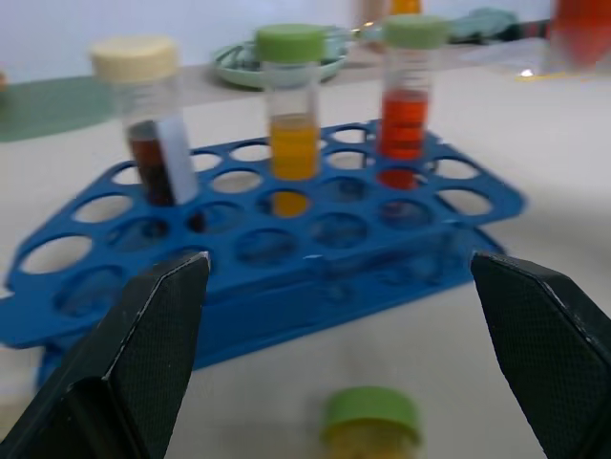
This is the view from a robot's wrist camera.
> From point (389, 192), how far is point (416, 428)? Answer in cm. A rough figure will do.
12
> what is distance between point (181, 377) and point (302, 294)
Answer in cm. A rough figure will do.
9
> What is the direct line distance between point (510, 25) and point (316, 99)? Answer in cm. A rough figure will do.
64
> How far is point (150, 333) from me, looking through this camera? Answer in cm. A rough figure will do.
7
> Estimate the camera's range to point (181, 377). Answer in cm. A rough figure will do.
8
